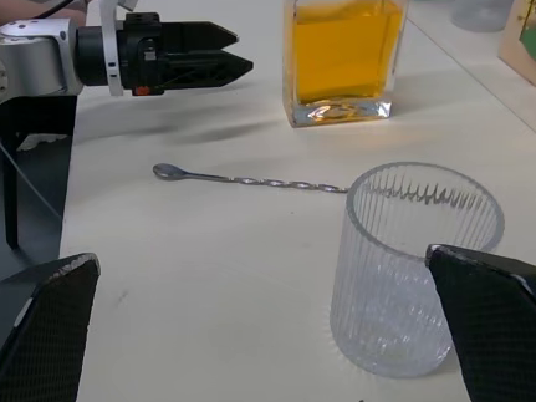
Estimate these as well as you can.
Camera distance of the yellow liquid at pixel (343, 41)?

approx. 39.0 cm

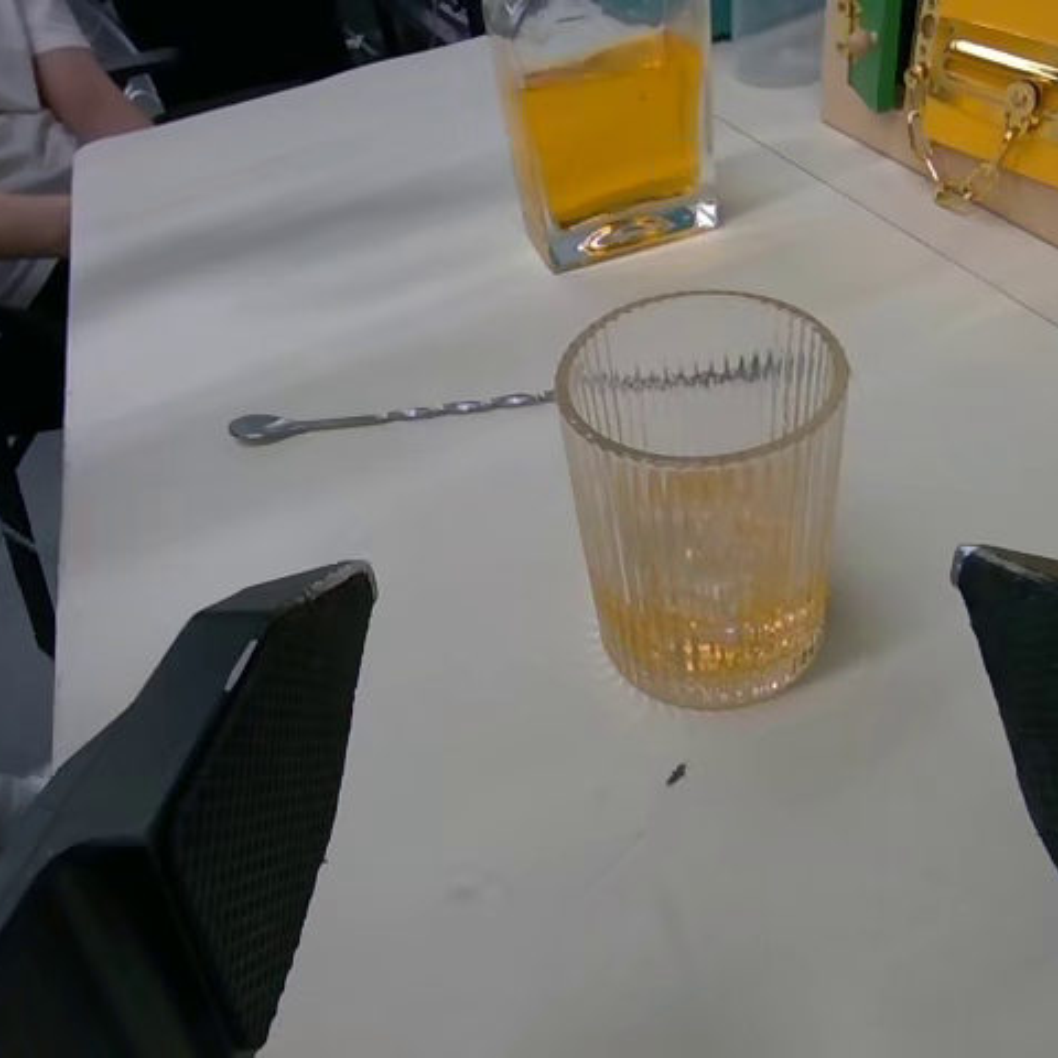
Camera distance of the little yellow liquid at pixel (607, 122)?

approx. 38.3 cm

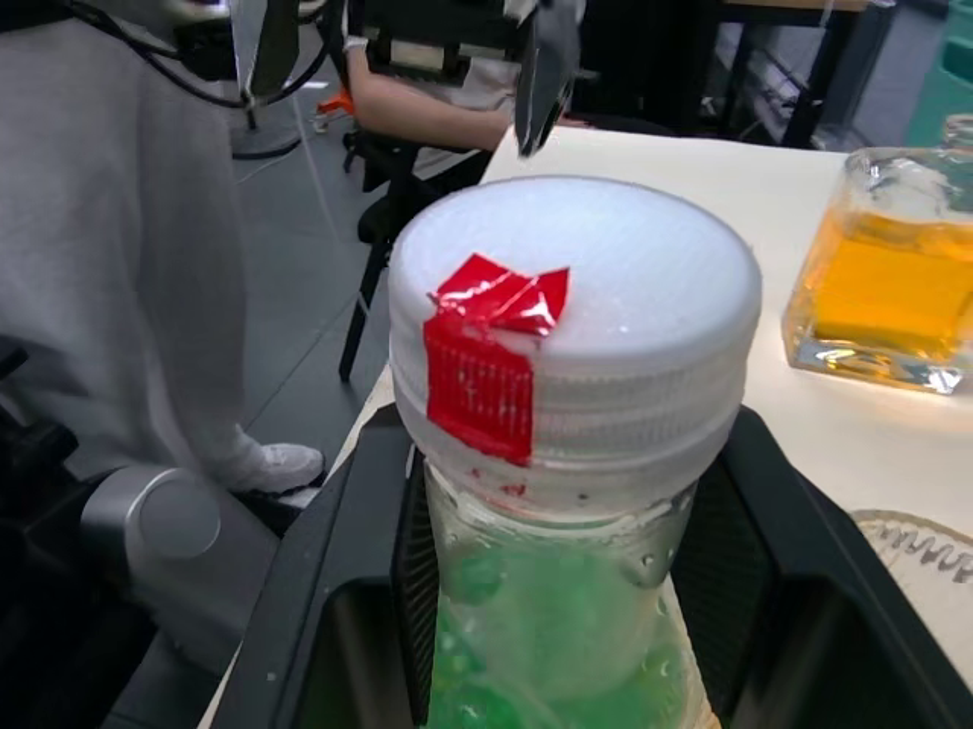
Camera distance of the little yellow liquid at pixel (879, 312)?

approx. 32.4 cm

